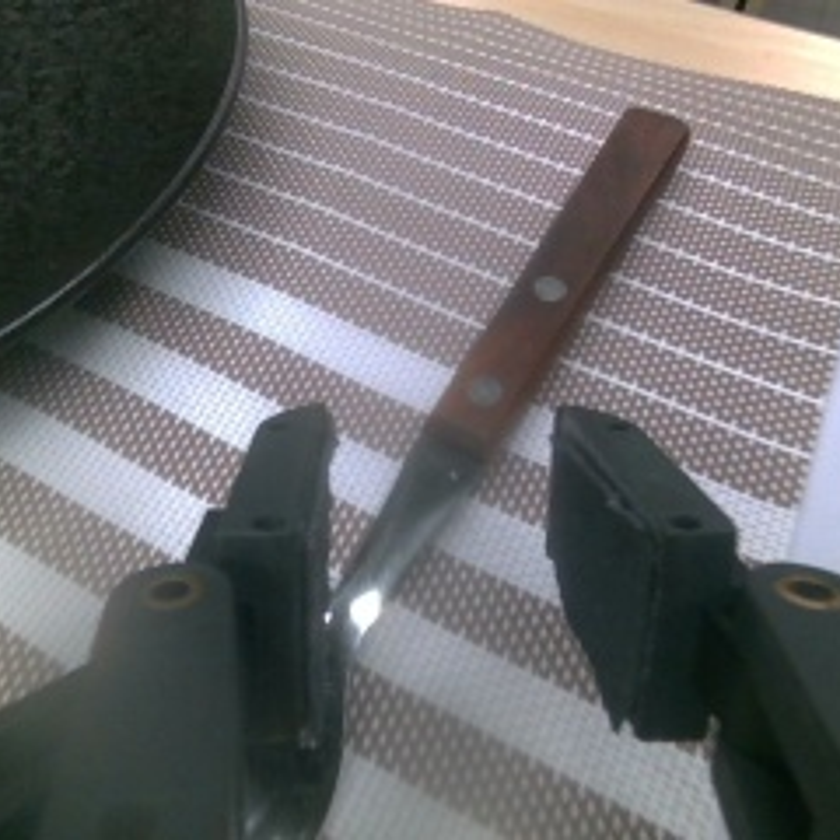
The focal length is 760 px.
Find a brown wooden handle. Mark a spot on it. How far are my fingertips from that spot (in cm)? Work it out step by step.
Where the fingertips would meet: at (433, 463), depth: about 11.2 cm
Brown wooden handle: at (516, 348), depth: about 14.2 cm
Forward = object depth - fingertip depth = 14.2 - 11.2 = 3.0 cm
Right of the fingertips: about 1.8 cm
Down from the fingertips: about -2.0 cm
Total distance = sqrt(forward^2 + right^2 + down^2) = sqrt(3.0^2 + 1.8^2 + (-2.0)^2) = 4.0 cm
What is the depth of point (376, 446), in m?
0.14
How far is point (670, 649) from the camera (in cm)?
7.4
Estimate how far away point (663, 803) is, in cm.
10.5
